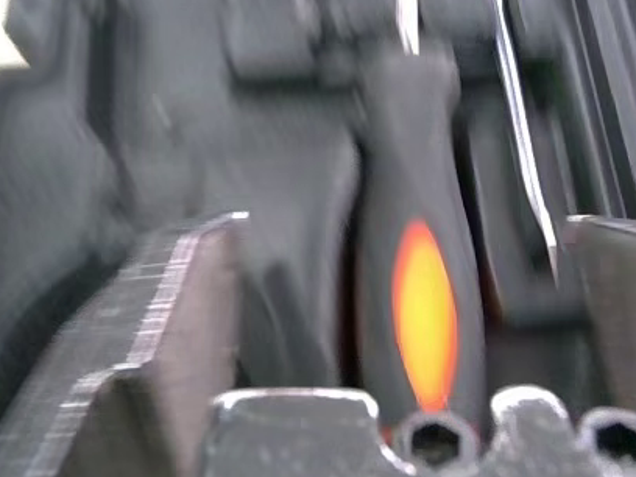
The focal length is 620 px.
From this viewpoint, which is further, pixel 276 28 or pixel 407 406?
pixel 276 28

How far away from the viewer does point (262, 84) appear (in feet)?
0.492

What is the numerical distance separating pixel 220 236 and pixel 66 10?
4.18 inches

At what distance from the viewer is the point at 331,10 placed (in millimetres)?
153

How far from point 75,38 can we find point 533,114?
111mm

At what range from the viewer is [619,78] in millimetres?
131

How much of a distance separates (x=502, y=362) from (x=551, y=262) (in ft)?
0.077

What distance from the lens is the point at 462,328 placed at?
0.119 metres

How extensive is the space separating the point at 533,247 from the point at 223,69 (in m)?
0.090

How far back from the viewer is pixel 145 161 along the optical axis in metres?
0.149

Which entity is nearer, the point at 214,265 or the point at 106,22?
the point at 214,265

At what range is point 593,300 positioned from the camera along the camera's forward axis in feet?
0.283

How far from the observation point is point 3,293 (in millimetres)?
132

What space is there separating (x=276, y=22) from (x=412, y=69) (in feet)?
0.120

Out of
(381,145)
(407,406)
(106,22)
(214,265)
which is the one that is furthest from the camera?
(106,22)

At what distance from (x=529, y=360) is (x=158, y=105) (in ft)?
0.355

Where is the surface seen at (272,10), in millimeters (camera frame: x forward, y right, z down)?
(153, -11, -57)

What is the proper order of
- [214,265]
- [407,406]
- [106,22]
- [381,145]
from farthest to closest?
[106,22], [381,145], [407,406], [214,265]

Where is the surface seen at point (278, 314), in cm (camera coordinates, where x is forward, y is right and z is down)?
(12.5, -0.8, 1.5)

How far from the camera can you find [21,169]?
141 mm

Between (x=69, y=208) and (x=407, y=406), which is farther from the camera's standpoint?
(x=69, y=208)

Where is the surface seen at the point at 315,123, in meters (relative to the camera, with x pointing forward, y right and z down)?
(0.146, 0.000, -0.027)

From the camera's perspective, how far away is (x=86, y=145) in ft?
0.473
